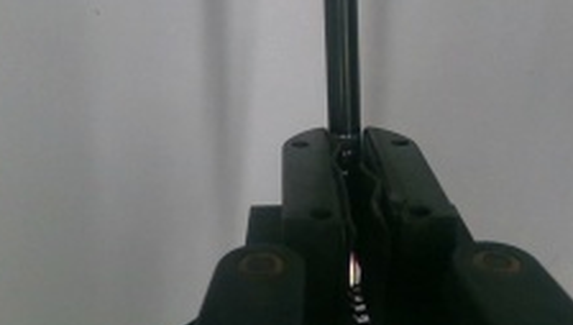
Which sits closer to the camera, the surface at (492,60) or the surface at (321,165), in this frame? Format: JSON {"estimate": "surface at (321,165)"}
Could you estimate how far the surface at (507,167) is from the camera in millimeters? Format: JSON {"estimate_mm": 166}
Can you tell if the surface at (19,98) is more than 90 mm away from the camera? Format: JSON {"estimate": true}
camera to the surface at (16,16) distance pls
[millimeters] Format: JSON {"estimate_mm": 150}
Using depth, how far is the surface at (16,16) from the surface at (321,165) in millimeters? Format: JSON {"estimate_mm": 108}
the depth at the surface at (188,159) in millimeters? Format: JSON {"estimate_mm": 164}
